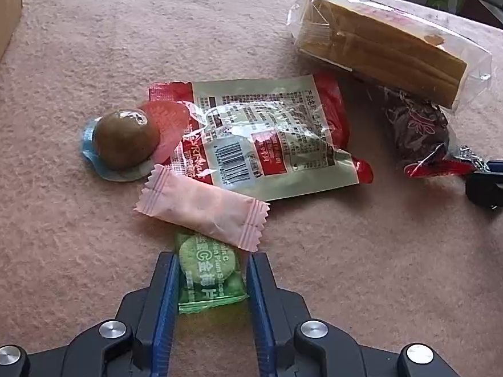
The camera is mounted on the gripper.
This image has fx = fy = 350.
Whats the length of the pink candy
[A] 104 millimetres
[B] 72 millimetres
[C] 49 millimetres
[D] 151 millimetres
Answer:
C
